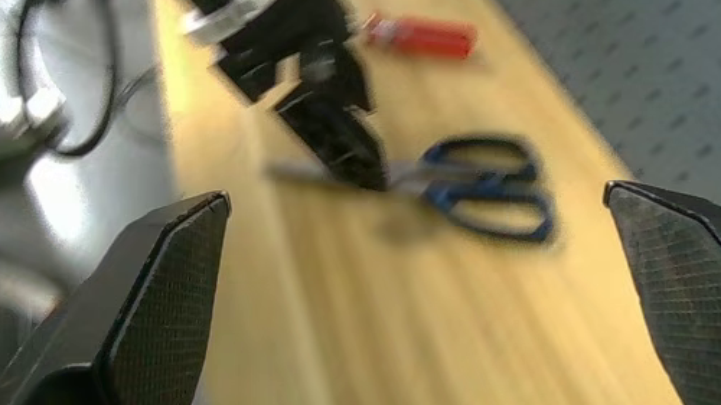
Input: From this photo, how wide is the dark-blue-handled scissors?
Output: Roughly 0.095 m
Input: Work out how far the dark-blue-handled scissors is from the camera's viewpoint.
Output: Roughly 0.356 m
